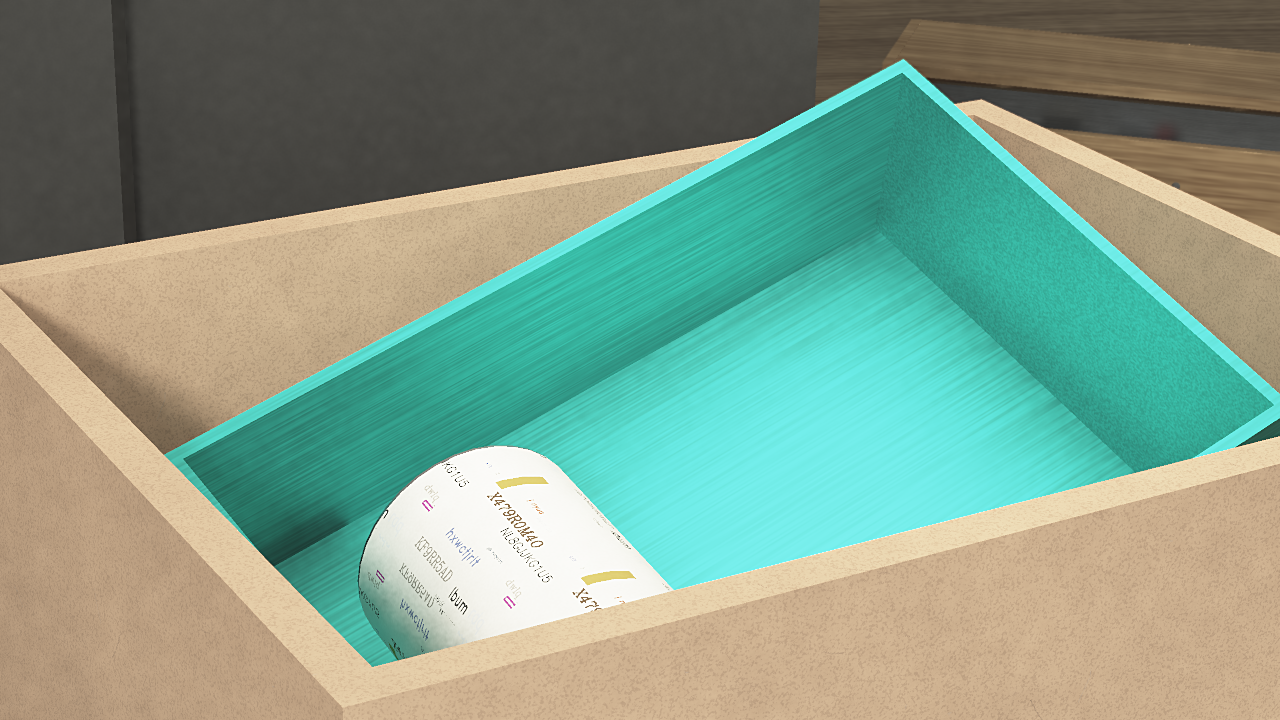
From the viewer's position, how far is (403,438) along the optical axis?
34.68 inches

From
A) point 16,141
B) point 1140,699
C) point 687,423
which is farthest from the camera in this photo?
point 16,141

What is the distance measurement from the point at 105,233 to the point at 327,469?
24.8 cm

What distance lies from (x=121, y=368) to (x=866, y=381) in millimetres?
247

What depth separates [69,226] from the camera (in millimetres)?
1071

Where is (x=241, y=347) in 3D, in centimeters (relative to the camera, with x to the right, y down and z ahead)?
(-13.0, -0.4, 91.4)

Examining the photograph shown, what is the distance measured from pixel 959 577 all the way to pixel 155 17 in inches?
18.88

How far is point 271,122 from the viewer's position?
3.549ft

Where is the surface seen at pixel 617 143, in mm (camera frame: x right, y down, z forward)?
(-9, -84, 1084)

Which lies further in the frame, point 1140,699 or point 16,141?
point 16,141

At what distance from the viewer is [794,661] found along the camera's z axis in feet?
2.276

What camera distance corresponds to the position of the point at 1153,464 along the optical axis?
2.999 ft

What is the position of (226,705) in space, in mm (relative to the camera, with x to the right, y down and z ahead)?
(-103, 86, 699)

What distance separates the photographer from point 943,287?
96.9 cm

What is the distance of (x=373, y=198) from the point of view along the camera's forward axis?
1.094m

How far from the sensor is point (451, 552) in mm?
796

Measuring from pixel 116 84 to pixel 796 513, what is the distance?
32.4 cm

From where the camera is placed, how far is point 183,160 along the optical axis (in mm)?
1088

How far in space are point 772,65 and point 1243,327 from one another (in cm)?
23.1

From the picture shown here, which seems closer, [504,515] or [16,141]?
[504,515]

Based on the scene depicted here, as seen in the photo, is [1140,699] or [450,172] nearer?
[1140,699]

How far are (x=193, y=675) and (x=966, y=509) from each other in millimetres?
295

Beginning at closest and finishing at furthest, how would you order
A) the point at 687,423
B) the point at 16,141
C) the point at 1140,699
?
the point at 1140,699 → the point at 687,423 → the point at 16,141
